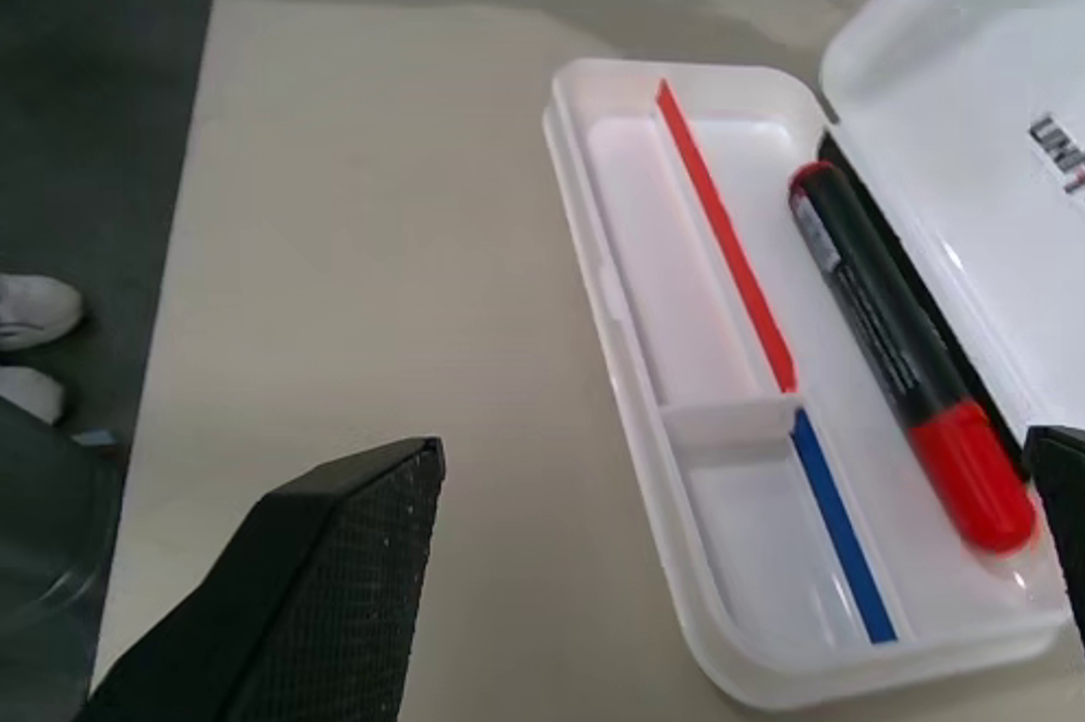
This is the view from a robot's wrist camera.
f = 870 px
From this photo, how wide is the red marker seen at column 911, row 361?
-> 1.9 centimetres.
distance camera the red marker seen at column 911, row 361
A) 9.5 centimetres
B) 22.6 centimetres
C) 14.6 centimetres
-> B
